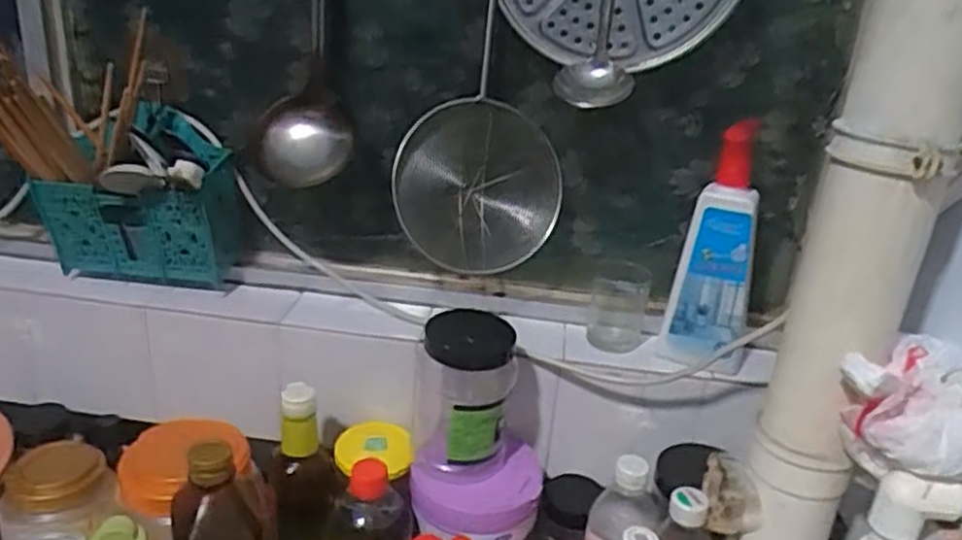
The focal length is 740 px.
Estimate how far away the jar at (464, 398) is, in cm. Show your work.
Endpoints: (472, 309), (467, 467)
Physical size ≈ 15.4 cm
Size in pixels = √((472 - 467)² + (467 - 309)²) = 158 px
Depth = focal length · physical size / size in pixels = 740 · 15.4 / 158 = 72.1 cm
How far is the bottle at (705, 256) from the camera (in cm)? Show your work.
Endpoints: (752, 118), (695, 364)
Physical size ≈ 24.1 cm
Size in pixels = √((752 - 695)² + (364 - 118)²) = 253 px
Depth = focal length · physical size / size in pixels = 740 · 24.1 / 253 = 70.5 cm
